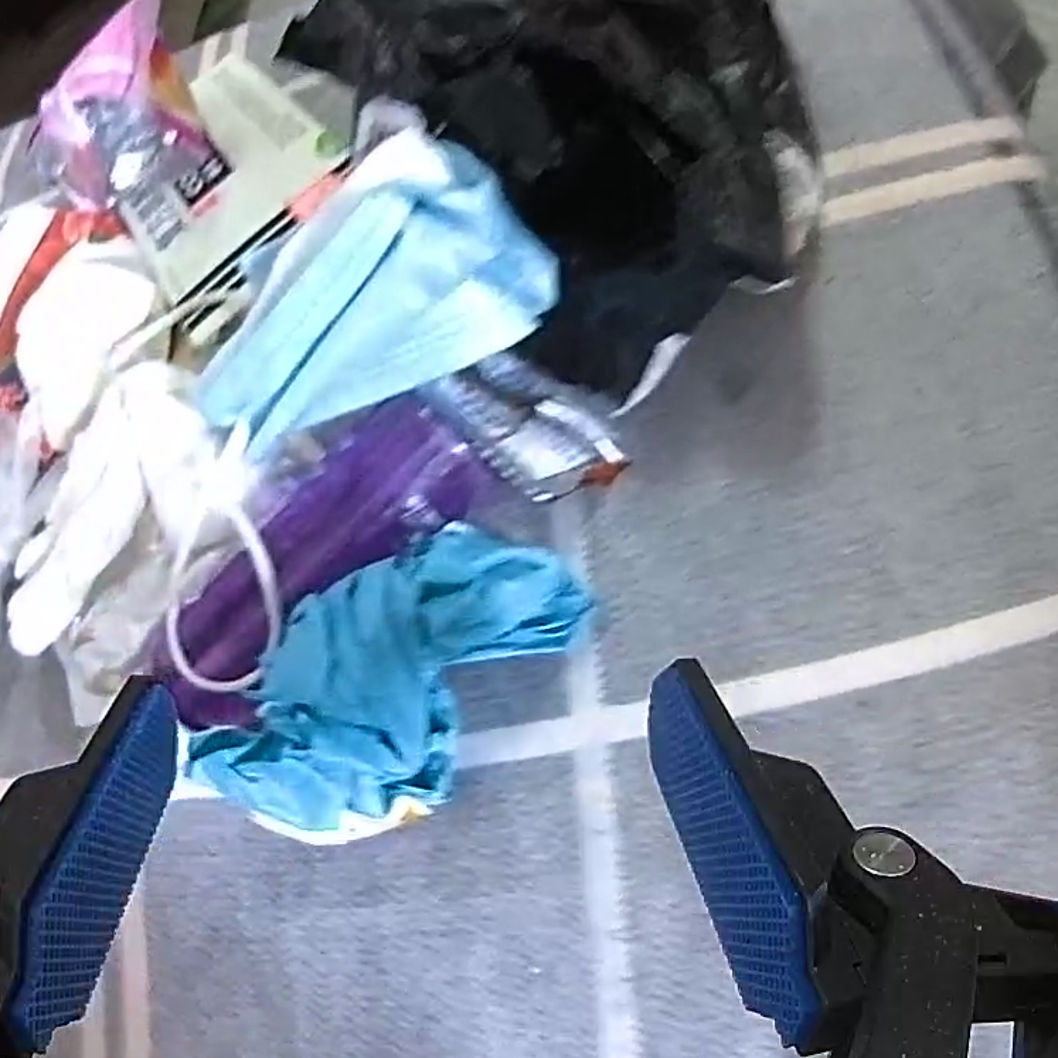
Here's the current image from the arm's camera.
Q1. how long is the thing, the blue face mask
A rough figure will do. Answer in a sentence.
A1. A ruler laid along the blue face mask would read about 8 cm.

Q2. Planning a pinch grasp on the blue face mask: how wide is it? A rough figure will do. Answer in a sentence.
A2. The blue face mask is approximately 4 cm in width.

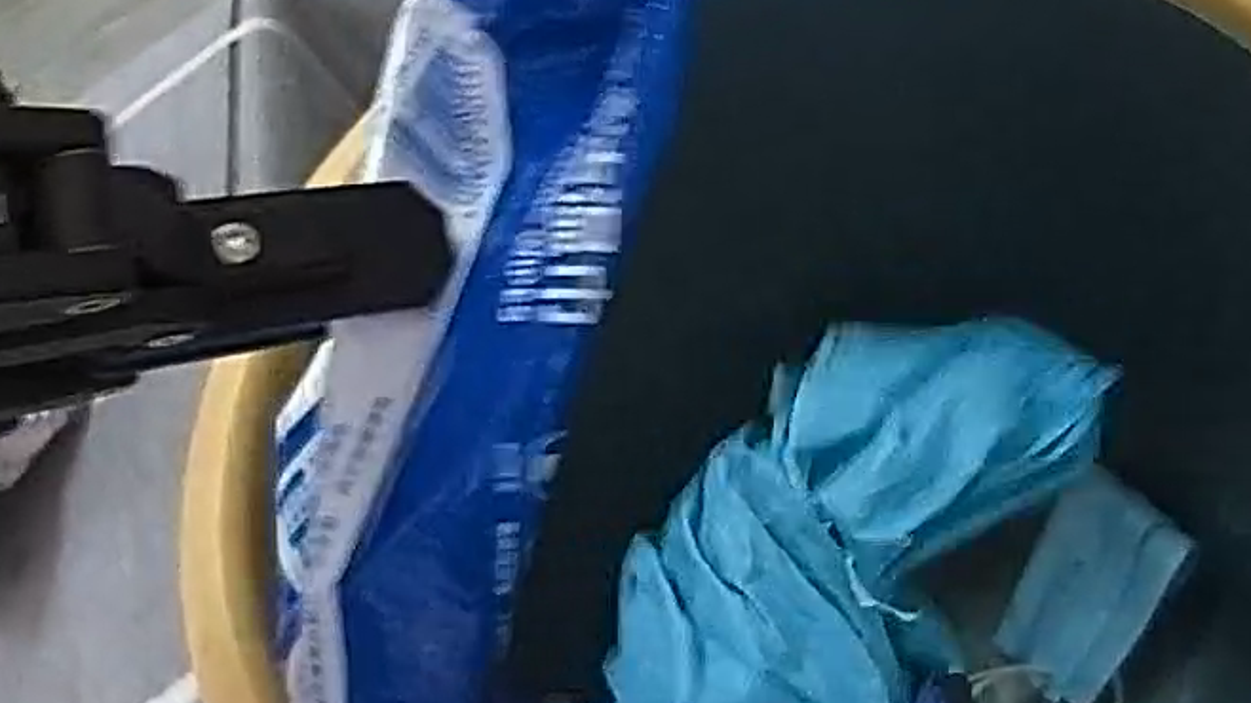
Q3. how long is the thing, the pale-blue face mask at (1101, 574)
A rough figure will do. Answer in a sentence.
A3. A ruler laid along the pale-blue face mask at (1101, 574) would read about 7 cm.

